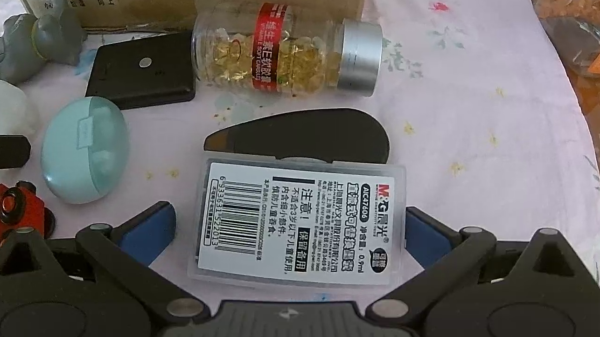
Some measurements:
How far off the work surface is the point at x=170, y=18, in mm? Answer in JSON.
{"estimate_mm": 15}
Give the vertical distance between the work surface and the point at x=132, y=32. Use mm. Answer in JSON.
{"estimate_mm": 0}
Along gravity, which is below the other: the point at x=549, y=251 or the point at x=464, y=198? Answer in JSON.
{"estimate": "point at x=464, y=198"}
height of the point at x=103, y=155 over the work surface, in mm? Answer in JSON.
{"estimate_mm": 19}
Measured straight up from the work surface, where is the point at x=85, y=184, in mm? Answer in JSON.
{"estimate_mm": 17}
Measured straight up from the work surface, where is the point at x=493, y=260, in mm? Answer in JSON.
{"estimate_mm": 67}
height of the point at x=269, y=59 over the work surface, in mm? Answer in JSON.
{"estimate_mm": 33}
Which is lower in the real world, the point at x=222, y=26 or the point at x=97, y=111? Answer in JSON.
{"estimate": "point at x=97, y=111"}
